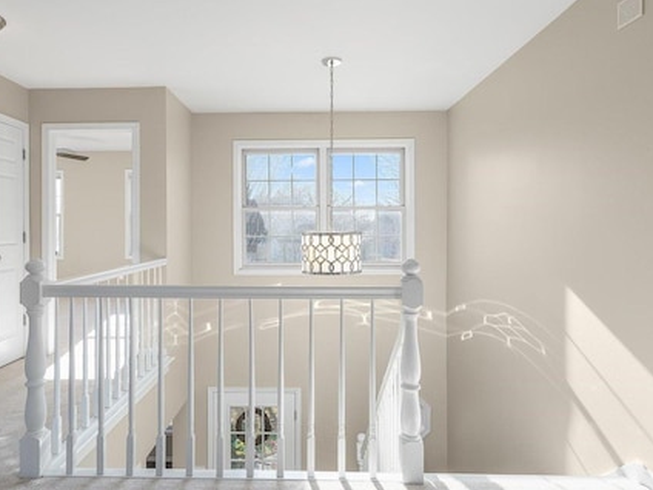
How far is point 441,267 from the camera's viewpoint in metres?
5.88

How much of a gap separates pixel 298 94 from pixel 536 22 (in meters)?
2.35

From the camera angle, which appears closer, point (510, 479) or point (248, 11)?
point (510, 479)

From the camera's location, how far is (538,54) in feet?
11.4

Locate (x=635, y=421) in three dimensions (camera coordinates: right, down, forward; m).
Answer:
(1.39, 0.79, 2.46)

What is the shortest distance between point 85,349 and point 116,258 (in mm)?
6663

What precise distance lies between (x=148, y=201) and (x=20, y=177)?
1.16 m

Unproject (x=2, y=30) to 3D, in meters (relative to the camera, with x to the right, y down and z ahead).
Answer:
(-2.09, -1.39, 3.22)

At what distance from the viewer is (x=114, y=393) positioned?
339 cm

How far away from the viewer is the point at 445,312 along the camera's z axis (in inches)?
234

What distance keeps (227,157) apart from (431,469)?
4176 millimetres

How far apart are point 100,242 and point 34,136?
13.7 ft

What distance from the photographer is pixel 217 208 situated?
5804 millimetres

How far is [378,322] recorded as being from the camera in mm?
5880

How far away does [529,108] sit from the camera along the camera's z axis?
3.65 m

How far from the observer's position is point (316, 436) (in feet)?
19.2

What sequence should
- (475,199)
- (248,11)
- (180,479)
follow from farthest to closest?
(475,199)
(248,11)
(180,479)

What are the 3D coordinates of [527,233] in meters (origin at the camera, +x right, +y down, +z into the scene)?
(1.40, -0.08, 3.72)

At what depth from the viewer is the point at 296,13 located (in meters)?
3.04

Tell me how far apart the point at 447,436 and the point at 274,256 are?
2.76 m

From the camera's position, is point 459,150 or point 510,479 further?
point 459,150

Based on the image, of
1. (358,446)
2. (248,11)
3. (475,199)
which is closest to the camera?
(248,11)

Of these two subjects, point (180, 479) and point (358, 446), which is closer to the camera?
point (180, 479)
